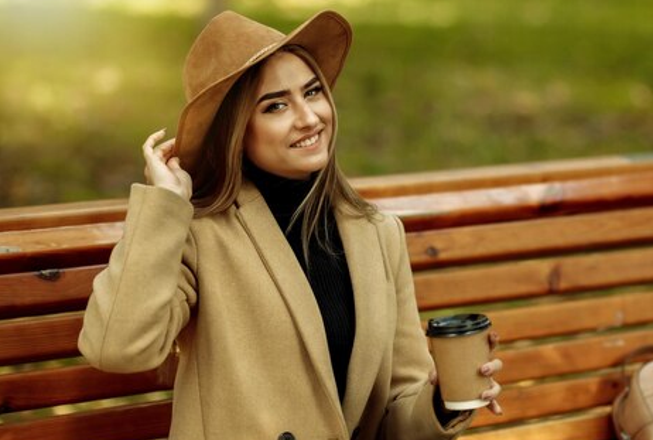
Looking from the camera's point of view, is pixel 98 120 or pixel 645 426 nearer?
pixel 645 426

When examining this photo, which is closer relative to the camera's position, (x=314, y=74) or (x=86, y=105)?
(x=314, y=74)

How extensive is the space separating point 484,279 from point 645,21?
11.7m

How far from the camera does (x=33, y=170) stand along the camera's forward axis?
25.3 feet

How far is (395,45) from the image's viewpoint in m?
12.9

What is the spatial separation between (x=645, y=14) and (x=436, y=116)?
20.6ft

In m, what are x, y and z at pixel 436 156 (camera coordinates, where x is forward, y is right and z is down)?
(8.87, 0.78, -0.45)

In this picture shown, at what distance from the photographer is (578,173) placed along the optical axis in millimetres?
3970

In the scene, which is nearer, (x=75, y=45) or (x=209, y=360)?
(x=209, y=360)

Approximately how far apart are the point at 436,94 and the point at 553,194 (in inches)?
272

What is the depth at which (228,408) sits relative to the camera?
111 inches

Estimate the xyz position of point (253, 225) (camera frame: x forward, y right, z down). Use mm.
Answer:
(2925, -171, 13)

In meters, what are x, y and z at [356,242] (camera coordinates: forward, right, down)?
(3.03, 0.07, 0.06)

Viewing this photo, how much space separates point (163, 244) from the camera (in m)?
2.66

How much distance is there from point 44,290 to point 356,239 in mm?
805

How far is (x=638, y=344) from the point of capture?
12.9ft

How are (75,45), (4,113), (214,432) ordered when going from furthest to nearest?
1. (75,45)
2. (4,113)
3. (214,432)

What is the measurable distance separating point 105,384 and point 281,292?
652 mm

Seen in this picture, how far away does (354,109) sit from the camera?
996cm

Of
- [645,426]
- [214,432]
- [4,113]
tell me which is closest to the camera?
[214,432]

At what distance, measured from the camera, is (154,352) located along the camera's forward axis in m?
2.66

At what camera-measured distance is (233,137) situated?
9.54 feet

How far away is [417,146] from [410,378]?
6.06m
